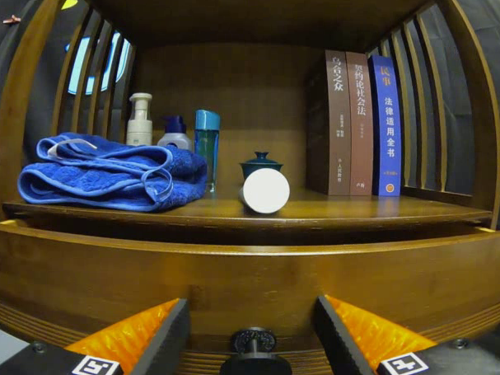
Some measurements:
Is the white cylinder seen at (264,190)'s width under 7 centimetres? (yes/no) yes
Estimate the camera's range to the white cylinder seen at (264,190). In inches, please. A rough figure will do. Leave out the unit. 8
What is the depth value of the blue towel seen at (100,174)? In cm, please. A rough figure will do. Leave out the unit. 21
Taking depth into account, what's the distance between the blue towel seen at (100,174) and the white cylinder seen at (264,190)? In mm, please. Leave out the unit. 144
